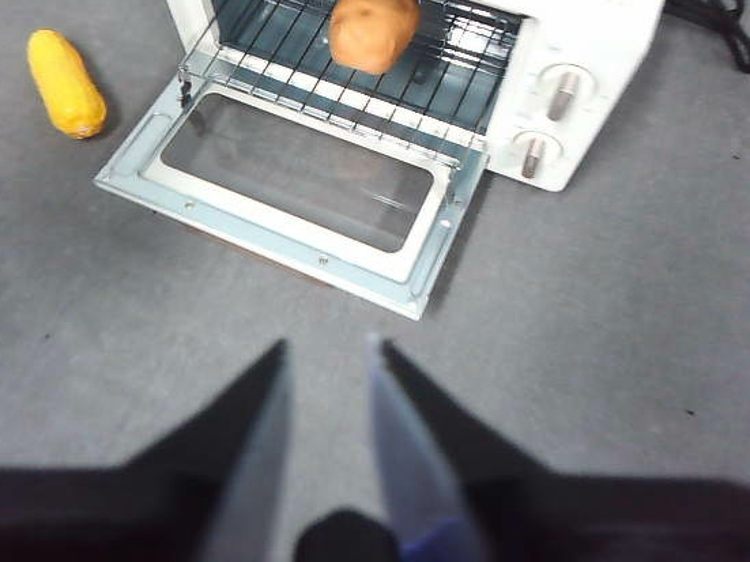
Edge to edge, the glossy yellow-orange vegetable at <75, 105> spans 0.045 meters.
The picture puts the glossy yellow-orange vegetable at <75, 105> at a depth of 0.554 meters.
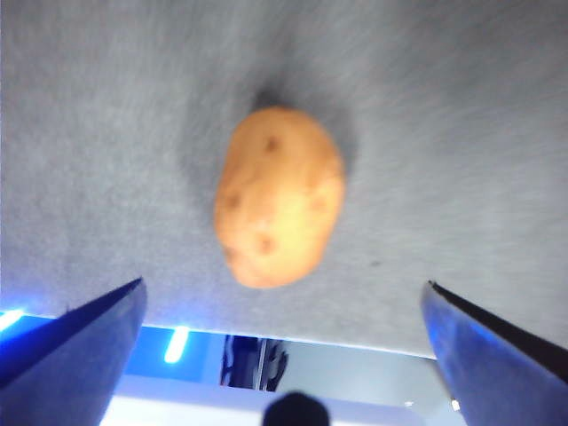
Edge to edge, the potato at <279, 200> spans 0.064 meters.
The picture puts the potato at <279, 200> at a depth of 0.191 meters.
